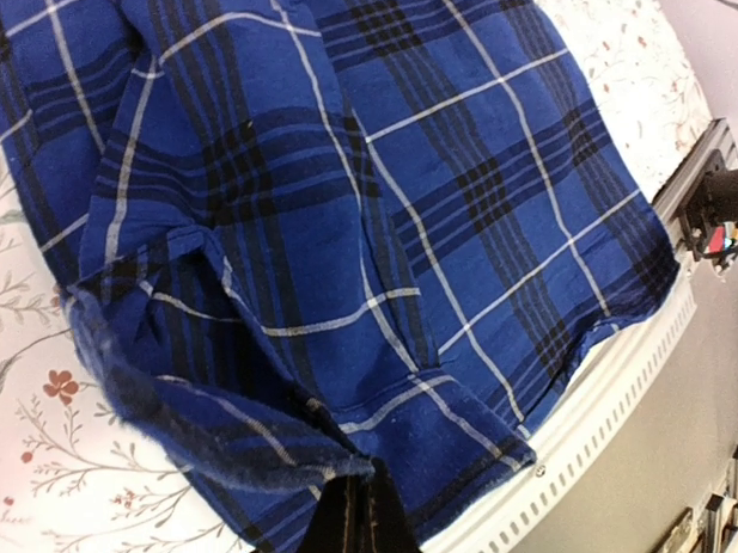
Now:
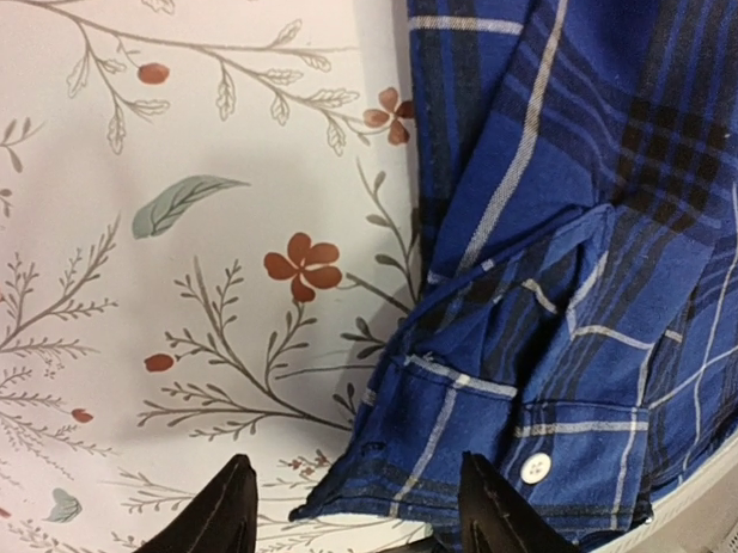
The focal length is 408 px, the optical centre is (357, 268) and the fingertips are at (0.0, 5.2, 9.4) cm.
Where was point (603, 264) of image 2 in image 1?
[231, 270]
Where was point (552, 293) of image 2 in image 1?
[198, 305]
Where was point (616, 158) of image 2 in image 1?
[204, 200]
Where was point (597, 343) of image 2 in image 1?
[297, 347]
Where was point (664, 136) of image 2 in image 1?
[226, 161]
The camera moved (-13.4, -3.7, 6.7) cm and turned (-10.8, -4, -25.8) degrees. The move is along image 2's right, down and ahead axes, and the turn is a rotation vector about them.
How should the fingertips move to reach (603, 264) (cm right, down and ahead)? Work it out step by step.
Match in image 1: (231, 270)
Lens distortion: too large to triangulate
Depth: about 10.5 cm
Right of the camera: about 7.2 cm
Down from the camera: about -0.1 cm
From the fingertips = (right, down, depth) - fingertips = (7.2, -0.1, 10.5) - (0.0, 5.2, 9.4) = (7.2, -5.3, 1.1) cm
Is that point where the fingertips would close? no
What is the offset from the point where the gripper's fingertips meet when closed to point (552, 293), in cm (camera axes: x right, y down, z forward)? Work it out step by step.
Match in image 1: (198, 305)
Lens distortion: too large to triangulate
Depth: about 11.0 cm
Right of the camera: about 5.7 cm
Down from the camera: about 0.7 cm
From the fingertips = (right, down, depth) - fingertips = (5.7, 0.7, 11.0) - (0.0, 5.2, 9.4) = (5.7, -4.5, 1.6) cm
Is that point where the fingertips would close? no
